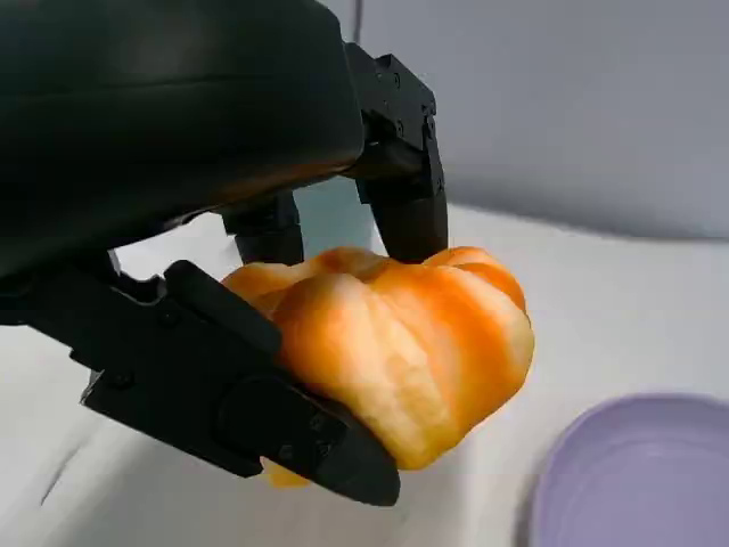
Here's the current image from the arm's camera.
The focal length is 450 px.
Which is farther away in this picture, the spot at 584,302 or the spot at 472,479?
spot at 584,302
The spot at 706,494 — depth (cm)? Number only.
21.8
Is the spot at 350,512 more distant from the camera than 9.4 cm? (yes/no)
Yes.
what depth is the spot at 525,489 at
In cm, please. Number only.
21.3
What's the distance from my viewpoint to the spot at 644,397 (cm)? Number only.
23.9
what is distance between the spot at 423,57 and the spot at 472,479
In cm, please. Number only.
33.9
